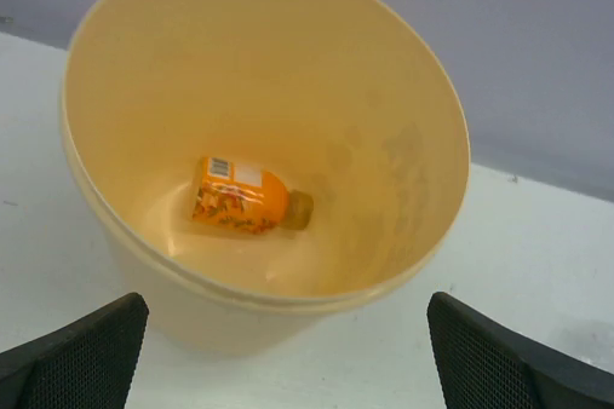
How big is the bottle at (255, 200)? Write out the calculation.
Actual span ≈ 12.3 cm
Edges: (194, 186), (312, 214)
Apparent span = √((312 - 194)² + (214 - 186)²) = 121 px
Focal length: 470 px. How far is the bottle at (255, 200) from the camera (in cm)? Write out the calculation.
Depth = focal length × actual span / apparent span = 470 × 12.3 / 121 = 47.8 cm
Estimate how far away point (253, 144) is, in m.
0.456
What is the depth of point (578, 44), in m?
0.479
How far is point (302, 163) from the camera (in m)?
0.468
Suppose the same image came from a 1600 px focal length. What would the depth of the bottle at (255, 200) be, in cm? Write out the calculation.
Depth = focal length × actual span / apparent span = 1600 × 12.3 / 121 = 162.6 cm
